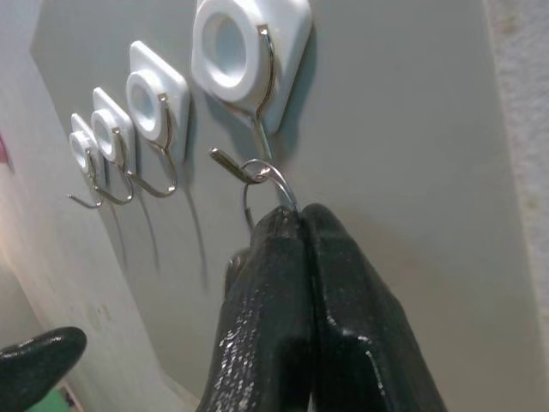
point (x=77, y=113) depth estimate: 25.5 cm
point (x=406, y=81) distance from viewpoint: 8.4 cm
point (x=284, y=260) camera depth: 6.8 cm
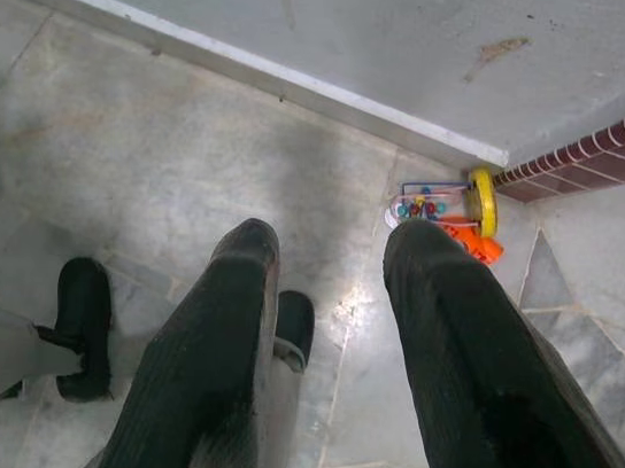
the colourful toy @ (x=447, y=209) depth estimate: 63.4 cm
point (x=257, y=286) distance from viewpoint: 7.0 cm
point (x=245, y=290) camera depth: 6.9 cm
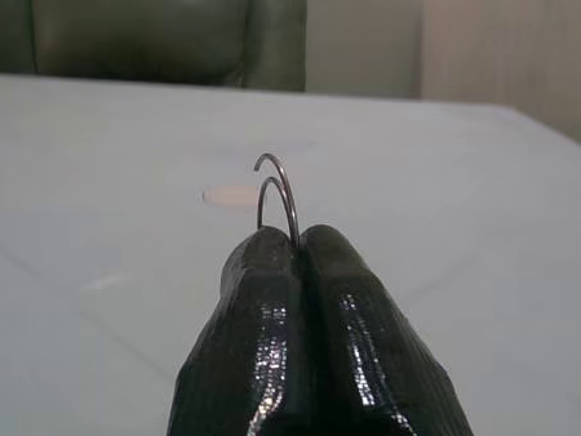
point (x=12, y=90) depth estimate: 83.1 cm
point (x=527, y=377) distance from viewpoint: 24.3 cm
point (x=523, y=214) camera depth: 41.5 cm
